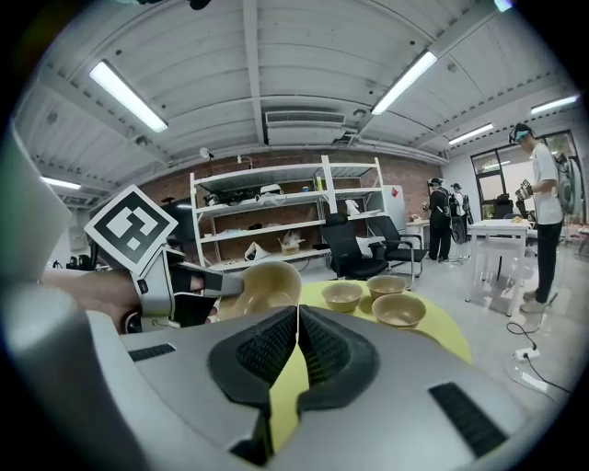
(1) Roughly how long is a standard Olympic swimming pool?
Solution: 50 metres
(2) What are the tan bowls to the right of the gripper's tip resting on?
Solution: They are resting on a round yellow-green surface.
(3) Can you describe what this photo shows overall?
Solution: A fisheye view from a gripper looks out over a round yellow-green surface with several tan bowls, and another hand-held device with a black-and-white square marker is at the left. Behind are a white shelving unit against a brick wall and black chairs. A few people stand on the right side of the room under long ceiling lights.
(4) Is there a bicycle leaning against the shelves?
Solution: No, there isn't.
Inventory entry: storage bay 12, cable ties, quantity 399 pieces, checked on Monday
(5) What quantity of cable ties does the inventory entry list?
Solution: The entry lists 399 pieces.
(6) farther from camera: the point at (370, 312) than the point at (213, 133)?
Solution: No
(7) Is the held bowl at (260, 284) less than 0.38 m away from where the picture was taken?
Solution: Yes
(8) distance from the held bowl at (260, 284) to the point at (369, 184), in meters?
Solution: 3.34
